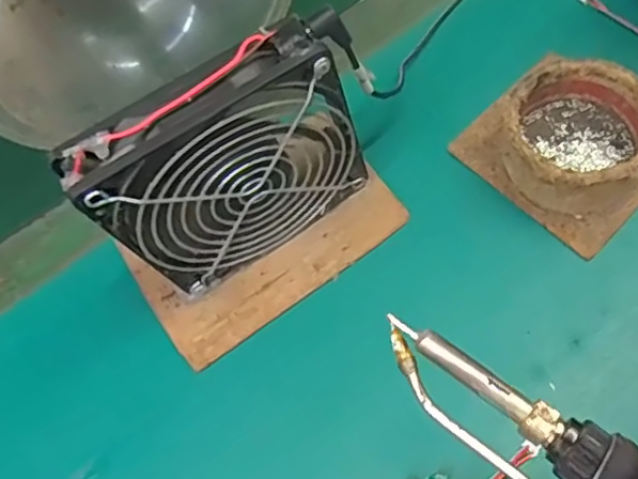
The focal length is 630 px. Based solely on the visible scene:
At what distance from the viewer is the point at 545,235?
342mm

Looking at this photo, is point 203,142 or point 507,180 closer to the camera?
point 203,142

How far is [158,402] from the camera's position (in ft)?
1.163

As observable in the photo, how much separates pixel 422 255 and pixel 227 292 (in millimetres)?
111

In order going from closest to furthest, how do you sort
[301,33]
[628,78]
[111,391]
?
[301,33] < [628,78] < [111,391]

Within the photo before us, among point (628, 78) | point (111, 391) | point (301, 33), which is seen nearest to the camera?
point (301, 33)

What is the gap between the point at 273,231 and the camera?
35.6 cm

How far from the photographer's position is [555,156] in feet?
1.164

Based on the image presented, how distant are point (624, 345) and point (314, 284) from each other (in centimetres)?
17.3

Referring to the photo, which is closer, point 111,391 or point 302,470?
point 302,470

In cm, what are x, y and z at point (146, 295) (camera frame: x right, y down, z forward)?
(-9.0, 3.1, 37.8)

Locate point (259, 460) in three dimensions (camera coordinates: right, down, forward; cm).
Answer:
(-2.7, 11.3, 33.5)

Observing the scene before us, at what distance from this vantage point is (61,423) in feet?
1.199

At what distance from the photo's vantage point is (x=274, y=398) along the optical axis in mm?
344

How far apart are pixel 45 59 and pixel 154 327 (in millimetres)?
155

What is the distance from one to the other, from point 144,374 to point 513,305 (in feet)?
0.658

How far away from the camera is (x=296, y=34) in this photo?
271mm

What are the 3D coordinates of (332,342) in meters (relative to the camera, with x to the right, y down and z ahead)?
(0.010, 0.056, 0.348)

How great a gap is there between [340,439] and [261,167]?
0.471 ft

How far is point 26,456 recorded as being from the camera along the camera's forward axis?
363mm

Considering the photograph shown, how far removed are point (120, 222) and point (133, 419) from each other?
0.382 ft

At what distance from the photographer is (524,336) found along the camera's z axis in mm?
323

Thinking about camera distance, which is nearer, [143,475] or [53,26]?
[143,475]
